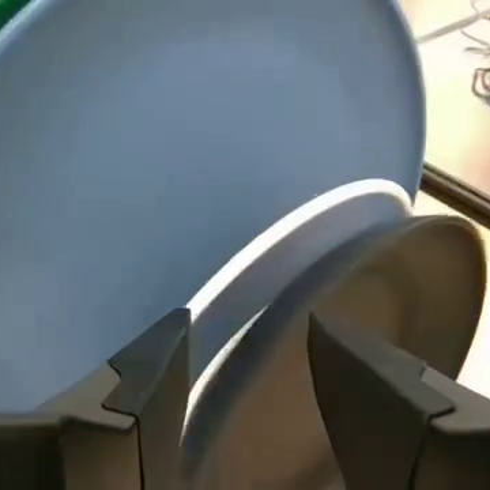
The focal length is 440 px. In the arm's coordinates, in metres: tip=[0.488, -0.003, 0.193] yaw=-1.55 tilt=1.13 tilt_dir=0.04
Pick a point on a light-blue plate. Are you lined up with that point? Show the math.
Light-blue plate: pixel (140, 177)
Spot straight below the gripper: below the image
Error right in the image ≈ -0.032 m
Error up in the image ≈ 0.050 m
Image right, in the arm's axes = (cos(yaw), sin(yaw)) = (cos(-1.55), sin(-1.55)) = (0.021, -1.000)
Image up, in the arm's axes = (-sin(yaw), cos(yaw)) = (1.000, 0.021)
Move = error right × image right + error up × image up = -0.032 × (0.021, -1.000) + 0.050 × (1.000, 0.021) = (0.049, 0.033) m
Target = tip + move = (0.488, -0.003) + (0.049, 0.033) = (0.537, 0.030) m
Distance to move = √(0.049² + 0.033²) = 0.059 m
Lined up (within 0.02 m)? 0.059 ≥ 0.02, so no
